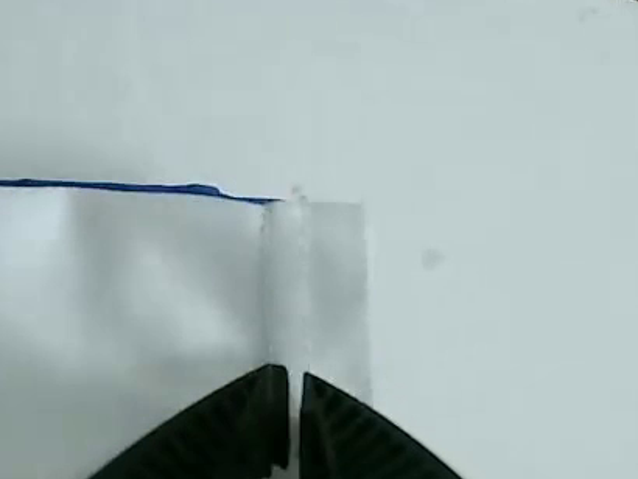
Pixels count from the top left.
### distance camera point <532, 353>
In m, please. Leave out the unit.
0.267

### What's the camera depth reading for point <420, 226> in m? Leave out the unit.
0.263

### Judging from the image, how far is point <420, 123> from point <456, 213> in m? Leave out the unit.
0.039

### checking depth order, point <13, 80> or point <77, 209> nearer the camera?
point <77, 209>

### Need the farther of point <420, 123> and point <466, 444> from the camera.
point <420, 123>

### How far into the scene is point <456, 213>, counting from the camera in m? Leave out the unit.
0.272

